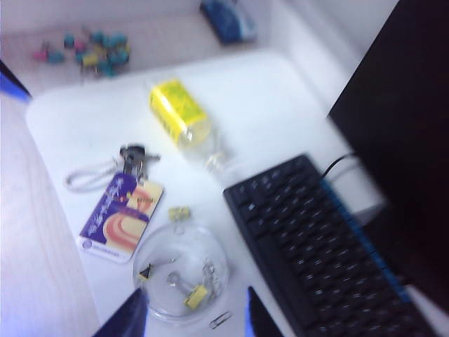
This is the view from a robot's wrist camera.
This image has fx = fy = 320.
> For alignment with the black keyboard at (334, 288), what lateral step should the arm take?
Right: 0.131 meters
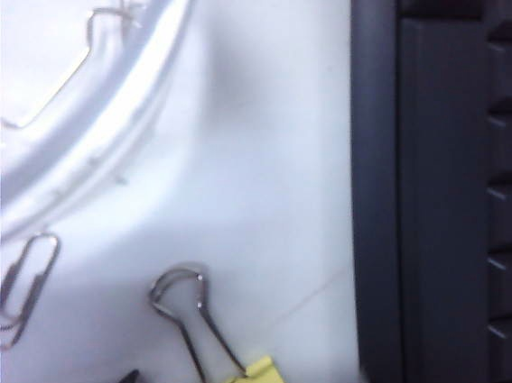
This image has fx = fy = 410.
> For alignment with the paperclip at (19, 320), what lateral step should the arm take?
Left: 0.054 meters
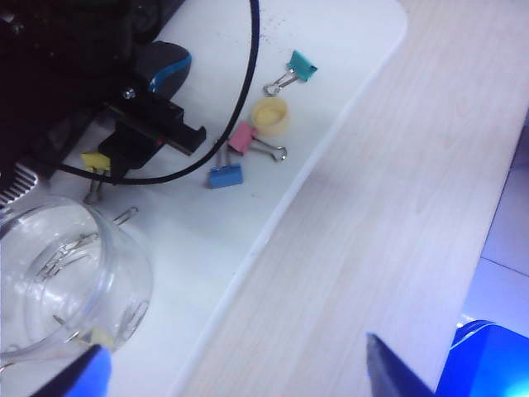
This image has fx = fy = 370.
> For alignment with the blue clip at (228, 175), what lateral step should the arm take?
Left: 0.027 meters
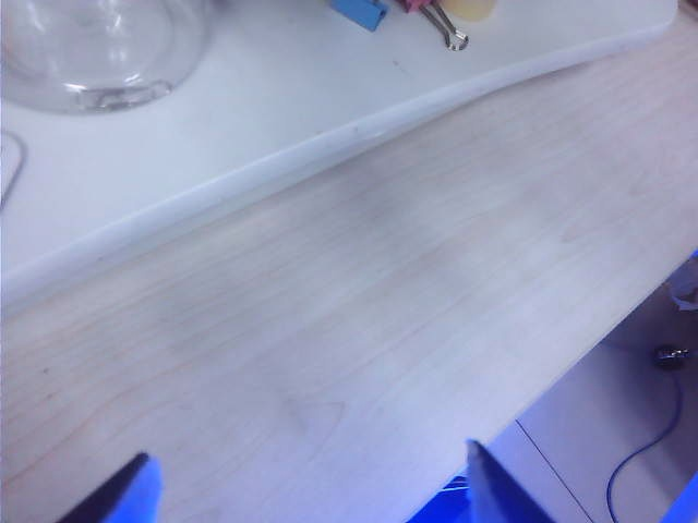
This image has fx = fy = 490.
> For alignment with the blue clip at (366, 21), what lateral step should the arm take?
Right: 0.012 meters
